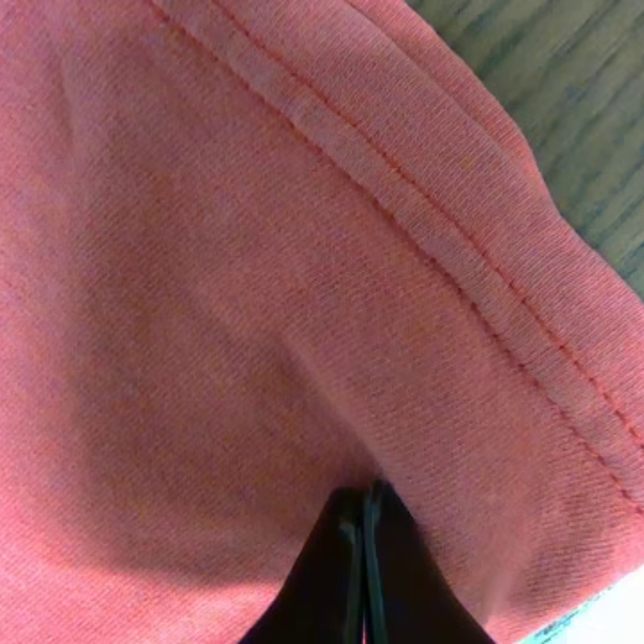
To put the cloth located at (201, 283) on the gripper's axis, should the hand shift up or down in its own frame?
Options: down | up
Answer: up
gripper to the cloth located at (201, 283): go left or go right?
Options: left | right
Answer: left
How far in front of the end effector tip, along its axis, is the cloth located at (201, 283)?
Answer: 15 mm
